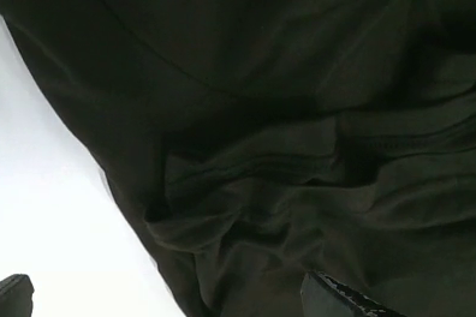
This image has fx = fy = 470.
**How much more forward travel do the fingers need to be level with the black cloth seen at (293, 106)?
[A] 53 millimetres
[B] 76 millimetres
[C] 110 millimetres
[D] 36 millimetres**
[B] 76 millimetres

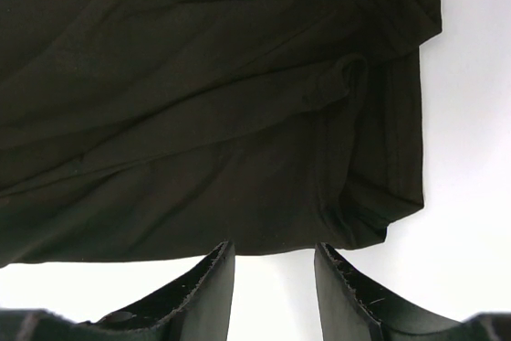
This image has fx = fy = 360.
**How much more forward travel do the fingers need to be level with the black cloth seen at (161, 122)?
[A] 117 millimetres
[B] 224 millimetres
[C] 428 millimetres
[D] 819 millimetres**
[A] 117 millimetres

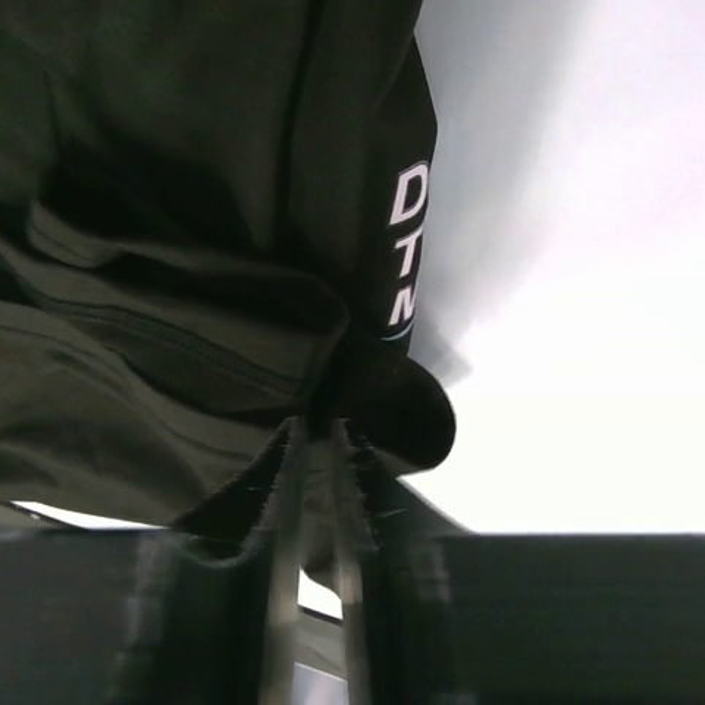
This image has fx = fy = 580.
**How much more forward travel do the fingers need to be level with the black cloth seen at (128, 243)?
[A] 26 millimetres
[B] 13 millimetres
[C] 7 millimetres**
[A] 26 millimetres

